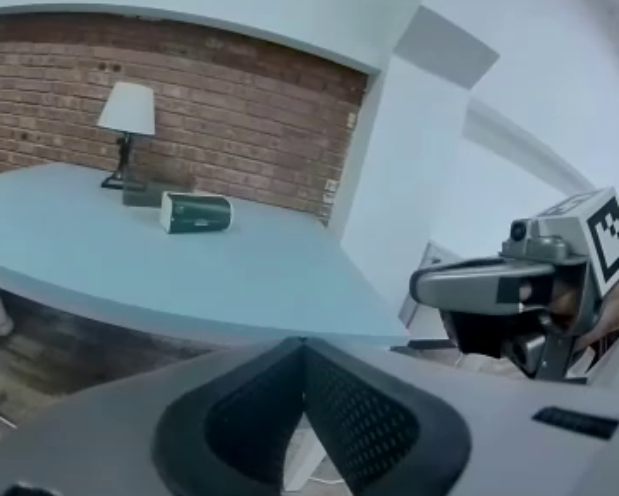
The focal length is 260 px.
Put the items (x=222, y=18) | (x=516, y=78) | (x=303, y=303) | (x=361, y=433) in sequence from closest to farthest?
(x=361, y=433) → (x=303, y=303) → (x=222, y=18) → (x=516, y=78)

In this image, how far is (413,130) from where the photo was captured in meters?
0.923

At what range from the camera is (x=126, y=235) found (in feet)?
1.653

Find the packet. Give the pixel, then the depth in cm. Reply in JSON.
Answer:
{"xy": [196, 212], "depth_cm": 59.1}

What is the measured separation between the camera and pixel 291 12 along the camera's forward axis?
0.731 m

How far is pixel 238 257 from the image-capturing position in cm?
57.0

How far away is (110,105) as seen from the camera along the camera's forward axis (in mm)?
693

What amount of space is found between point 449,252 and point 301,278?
1.013 metres

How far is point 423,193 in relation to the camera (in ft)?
3.372

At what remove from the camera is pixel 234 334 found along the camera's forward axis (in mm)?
377

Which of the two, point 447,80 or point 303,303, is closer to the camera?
point 303,303

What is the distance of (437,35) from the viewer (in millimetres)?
702

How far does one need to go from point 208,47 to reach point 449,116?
1.049 meters

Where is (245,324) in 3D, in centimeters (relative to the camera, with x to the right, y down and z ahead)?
(-9.5, 11.5, 37.6)

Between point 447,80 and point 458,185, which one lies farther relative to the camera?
point 458,185

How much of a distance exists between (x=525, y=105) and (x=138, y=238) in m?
1.787

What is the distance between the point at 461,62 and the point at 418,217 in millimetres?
673

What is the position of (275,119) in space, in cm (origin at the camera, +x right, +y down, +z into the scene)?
(-14.2, -53.6, 99.8)
